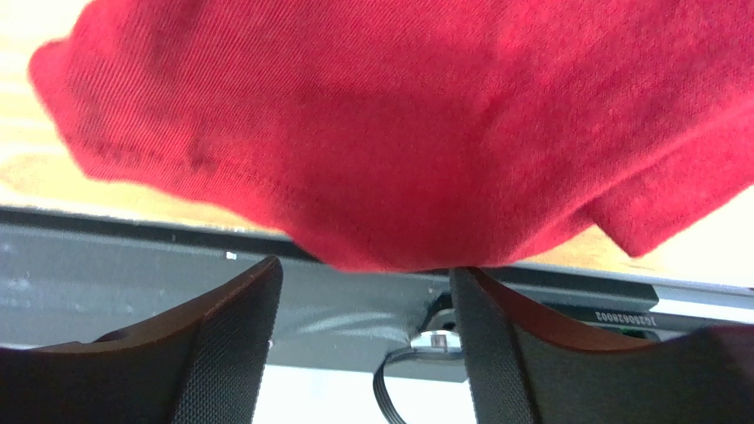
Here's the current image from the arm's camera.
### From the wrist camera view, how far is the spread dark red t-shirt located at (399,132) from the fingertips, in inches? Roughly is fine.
2 in

